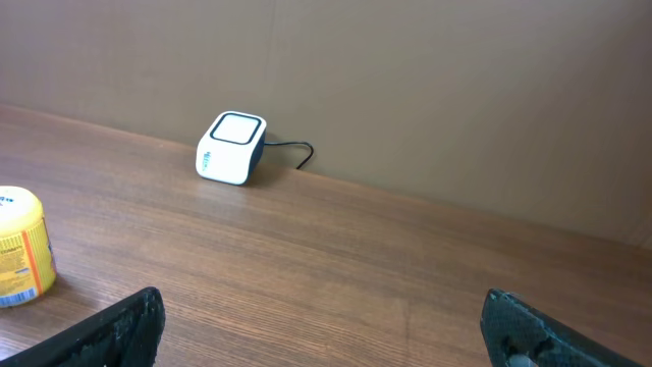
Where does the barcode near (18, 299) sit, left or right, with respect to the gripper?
left
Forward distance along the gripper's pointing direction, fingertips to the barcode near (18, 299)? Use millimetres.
around 138 mm
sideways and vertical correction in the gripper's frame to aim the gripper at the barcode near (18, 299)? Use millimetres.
258 mm to the left, 134 mm down
